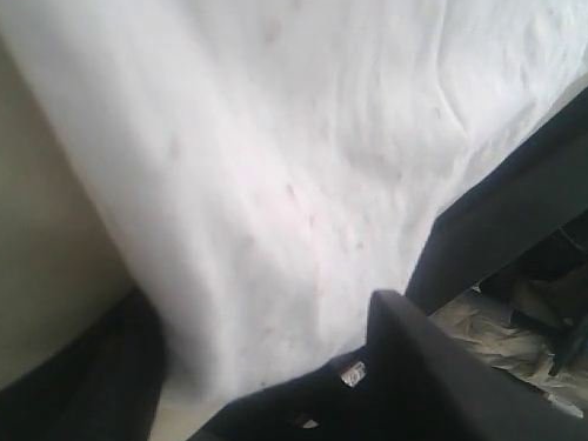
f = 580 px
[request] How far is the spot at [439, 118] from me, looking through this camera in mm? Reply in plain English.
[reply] That's 180 millimetres.
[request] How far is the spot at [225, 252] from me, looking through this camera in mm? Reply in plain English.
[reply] That's 110 millimetres.
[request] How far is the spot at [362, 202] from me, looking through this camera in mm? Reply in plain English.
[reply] That's 161 millimetres.
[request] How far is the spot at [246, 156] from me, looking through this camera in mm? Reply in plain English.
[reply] That's 116 millimetres.
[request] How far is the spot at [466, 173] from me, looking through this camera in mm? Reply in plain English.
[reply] That's 242 millimetres.
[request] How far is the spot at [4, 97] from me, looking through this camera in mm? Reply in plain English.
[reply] That's 79 millimetres.
